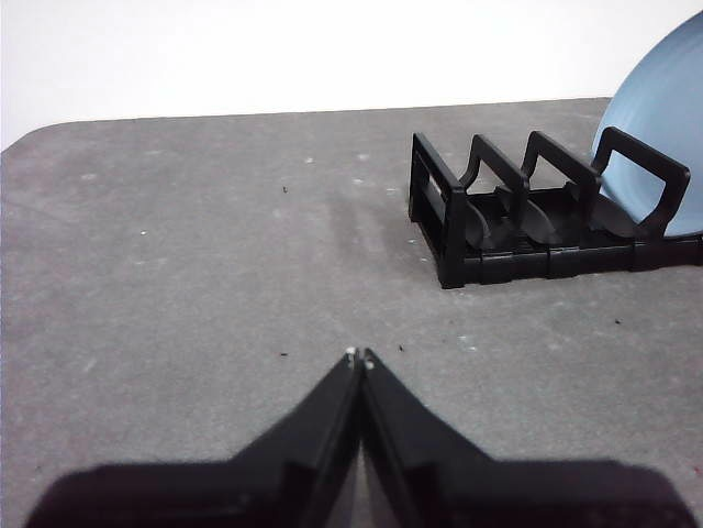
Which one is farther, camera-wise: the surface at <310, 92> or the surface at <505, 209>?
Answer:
The surface at <310, 92> is the farther one.
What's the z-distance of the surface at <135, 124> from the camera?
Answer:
The depth is 692 mm.
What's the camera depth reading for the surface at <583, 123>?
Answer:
The camera is 686 mm from the surface at <583, 123>.
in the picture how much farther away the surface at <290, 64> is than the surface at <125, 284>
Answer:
352 mm.
